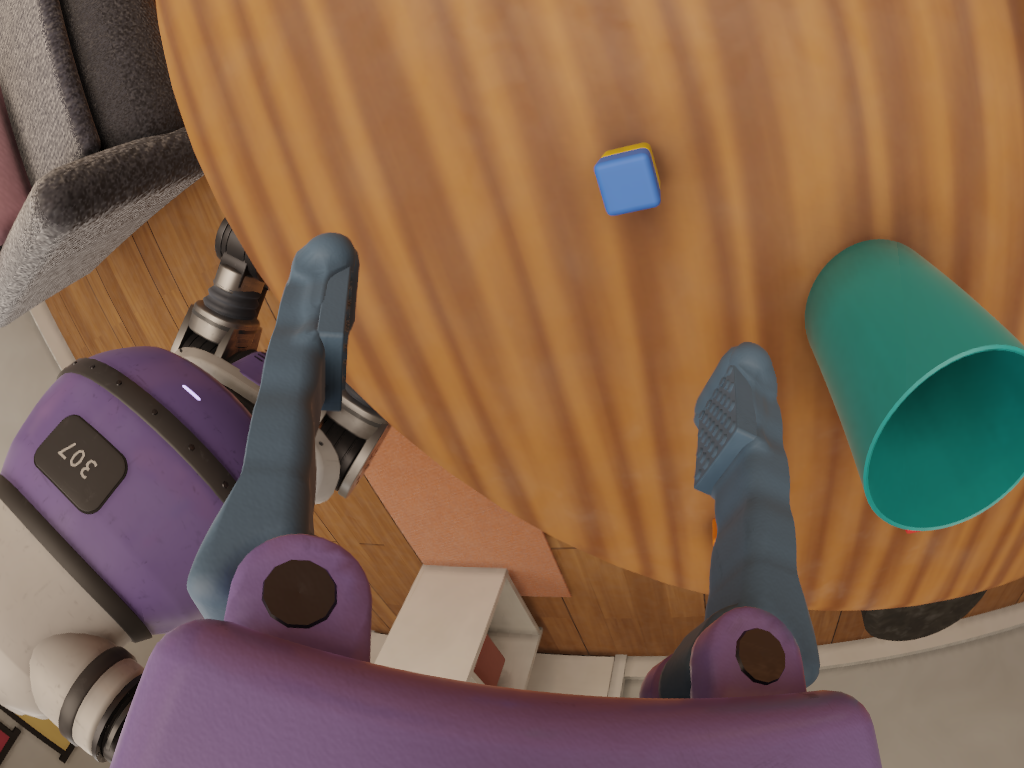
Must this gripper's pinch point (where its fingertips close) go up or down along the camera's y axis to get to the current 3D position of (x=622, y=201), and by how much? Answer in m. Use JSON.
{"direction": "up", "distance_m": 0.060}

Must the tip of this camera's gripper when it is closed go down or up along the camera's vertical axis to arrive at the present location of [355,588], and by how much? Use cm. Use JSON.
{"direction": "down", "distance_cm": 4.0}

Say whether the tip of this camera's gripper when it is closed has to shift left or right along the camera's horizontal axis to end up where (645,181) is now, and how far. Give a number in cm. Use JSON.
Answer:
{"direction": "right", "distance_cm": 4.6}

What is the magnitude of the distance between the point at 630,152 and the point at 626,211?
0.087 ft

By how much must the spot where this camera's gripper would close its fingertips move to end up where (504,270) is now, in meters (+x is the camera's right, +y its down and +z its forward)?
(-0.013, -0.049, 0.145)

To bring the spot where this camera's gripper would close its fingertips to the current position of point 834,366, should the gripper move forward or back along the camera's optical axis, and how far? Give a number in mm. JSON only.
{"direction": "forward", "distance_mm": 55}

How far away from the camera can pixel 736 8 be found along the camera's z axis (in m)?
0.170

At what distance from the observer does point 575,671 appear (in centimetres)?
187.5

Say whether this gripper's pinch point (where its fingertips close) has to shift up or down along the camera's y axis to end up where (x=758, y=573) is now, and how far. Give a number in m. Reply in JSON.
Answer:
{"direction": "down", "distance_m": 0.048}

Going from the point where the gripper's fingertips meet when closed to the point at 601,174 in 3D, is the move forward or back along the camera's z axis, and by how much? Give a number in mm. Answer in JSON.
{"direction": "forward", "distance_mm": 57}

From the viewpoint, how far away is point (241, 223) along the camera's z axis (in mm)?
309

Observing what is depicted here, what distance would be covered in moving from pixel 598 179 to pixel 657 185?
0.025 meters

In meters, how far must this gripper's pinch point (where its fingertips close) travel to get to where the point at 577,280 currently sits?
0.146

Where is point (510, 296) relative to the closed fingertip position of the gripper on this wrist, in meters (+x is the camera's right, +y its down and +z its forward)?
(-0.009, -0.035, 0.154)

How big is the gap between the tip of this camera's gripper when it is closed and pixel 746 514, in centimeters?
7.2

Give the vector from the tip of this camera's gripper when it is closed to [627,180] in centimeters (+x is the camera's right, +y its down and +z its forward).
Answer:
(3.9, -6.8, 5.5)

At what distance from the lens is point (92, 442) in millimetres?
403

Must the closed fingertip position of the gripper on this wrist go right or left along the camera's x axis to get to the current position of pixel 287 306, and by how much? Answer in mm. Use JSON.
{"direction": "left", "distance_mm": 56}

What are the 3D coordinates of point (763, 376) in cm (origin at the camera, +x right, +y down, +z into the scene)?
(6.7, -0.2, 12.2)

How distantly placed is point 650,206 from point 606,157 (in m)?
0.031
